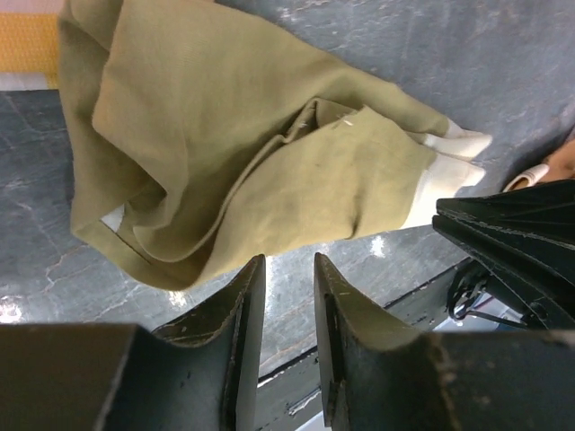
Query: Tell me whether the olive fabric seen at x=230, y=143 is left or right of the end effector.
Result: Hmm, left.
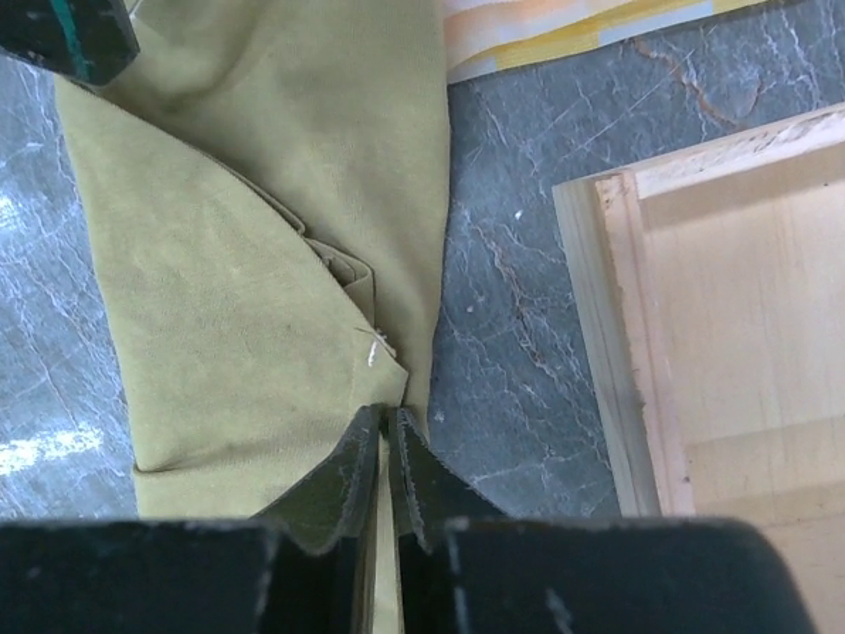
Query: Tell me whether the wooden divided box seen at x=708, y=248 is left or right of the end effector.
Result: Hmm, right.
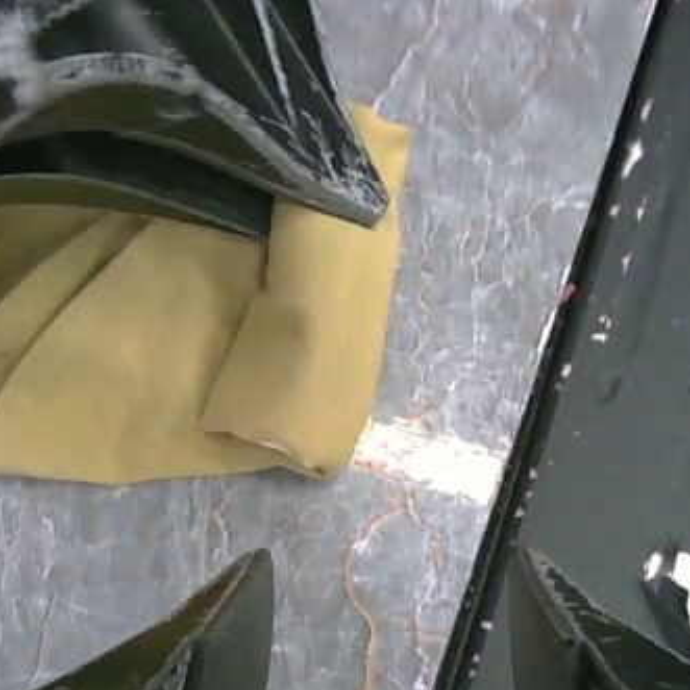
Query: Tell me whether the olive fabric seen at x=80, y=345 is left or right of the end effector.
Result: Hmm, left.
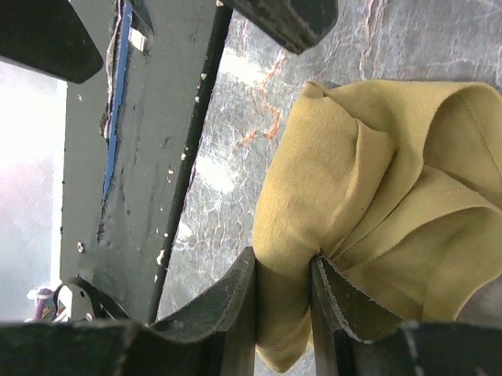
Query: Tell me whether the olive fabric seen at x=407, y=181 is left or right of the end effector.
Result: Hmm, right.
